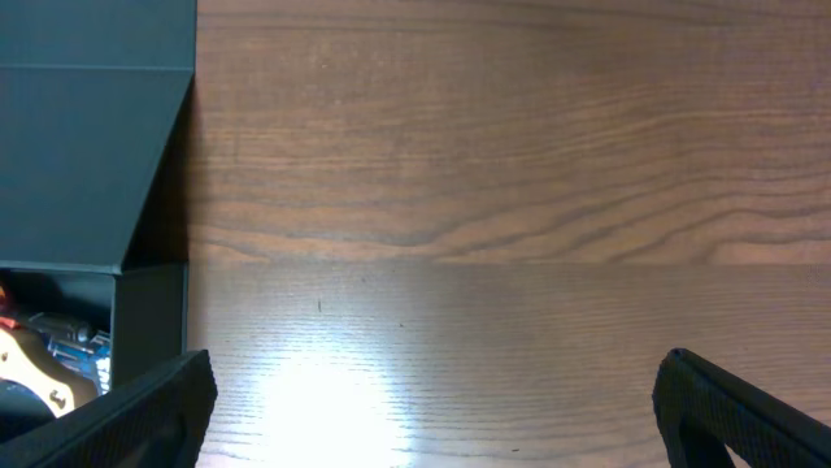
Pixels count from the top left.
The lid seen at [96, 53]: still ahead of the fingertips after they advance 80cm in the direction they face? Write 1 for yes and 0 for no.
0
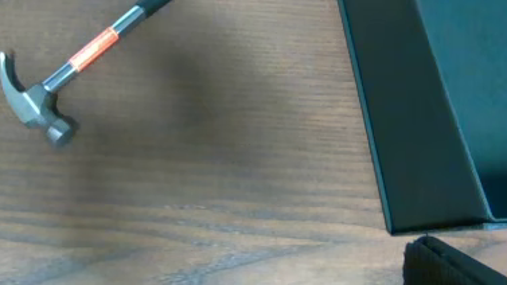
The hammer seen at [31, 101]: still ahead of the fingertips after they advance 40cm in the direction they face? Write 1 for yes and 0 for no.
0
